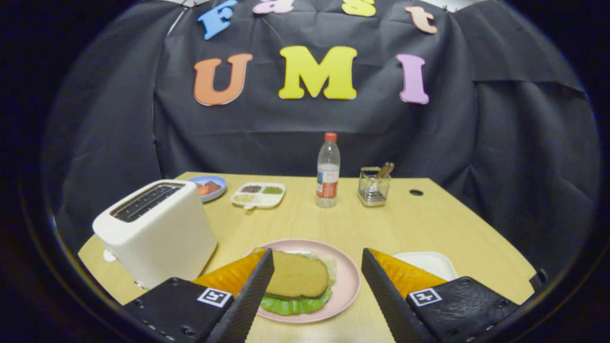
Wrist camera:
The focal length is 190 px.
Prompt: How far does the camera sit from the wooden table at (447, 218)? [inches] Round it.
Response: 17

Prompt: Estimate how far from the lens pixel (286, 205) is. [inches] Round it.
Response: 22

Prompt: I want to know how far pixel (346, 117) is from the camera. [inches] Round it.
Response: 33

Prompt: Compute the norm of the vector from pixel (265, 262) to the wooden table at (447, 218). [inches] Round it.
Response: 22

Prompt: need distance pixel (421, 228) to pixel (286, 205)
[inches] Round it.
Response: 16

